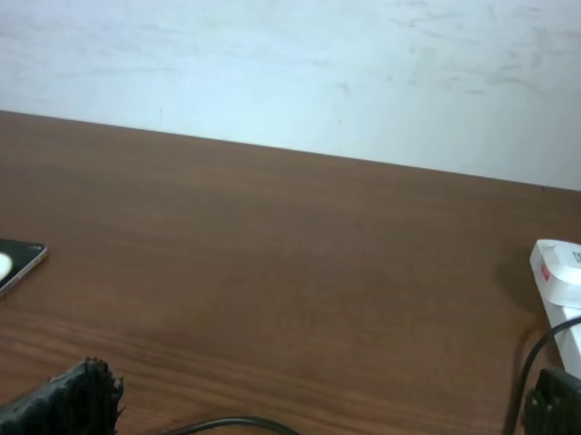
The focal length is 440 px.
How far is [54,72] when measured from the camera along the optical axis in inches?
26.57

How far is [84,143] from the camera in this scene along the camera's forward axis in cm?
63.0

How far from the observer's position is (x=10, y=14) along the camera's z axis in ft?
2.12

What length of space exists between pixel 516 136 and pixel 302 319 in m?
0.41

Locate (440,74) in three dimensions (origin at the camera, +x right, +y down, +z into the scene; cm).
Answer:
(19.3, -18.3, 55.0)

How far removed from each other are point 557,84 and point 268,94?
14.77 inches

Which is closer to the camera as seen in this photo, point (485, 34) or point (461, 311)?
point (461, 311)

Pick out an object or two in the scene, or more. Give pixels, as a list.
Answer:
- cable [247,420]

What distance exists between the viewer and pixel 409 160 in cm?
61.3

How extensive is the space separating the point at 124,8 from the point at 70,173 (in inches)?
9.29

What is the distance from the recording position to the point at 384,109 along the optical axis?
1.923ft

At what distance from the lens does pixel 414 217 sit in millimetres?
487

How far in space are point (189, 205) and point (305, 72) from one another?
0.24 metres

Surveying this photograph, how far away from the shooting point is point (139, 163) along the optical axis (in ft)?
1.91

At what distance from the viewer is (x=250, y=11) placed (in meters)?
0.57

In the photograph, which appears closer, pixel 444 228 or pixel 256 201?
pixel 444 228

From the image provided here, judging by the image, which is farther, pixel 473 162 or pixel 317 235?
pixel 473 162

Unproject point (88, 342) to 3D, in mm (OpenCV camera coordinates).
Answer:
(-142, 89, 320)
